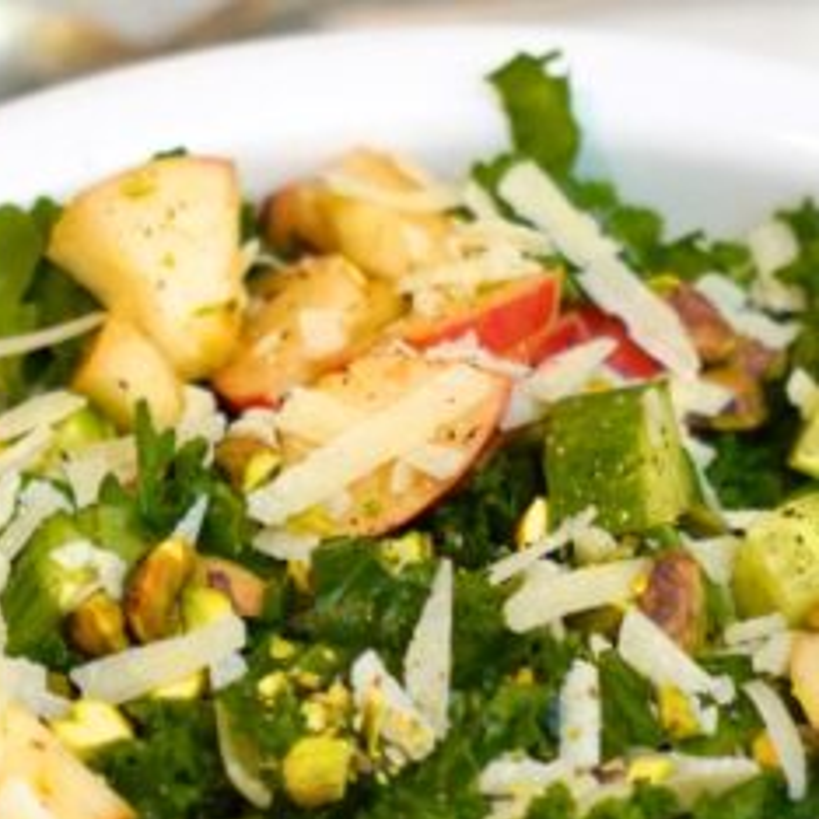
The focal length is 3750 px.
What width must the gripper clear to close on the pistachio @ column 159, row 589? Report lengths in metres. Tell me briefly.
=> roughly 0.008 m
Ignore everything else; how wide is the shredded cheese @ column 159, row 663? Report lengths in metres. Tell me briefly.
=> Somewhere near 0.006 m.
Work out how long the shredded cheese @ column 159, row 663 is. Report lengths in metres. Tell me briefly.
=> Around 0.026 m, longest side.
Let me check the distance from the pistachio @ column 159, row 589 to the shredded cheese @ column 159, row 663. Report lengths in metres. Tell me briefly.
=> I'd say 0.016 m.
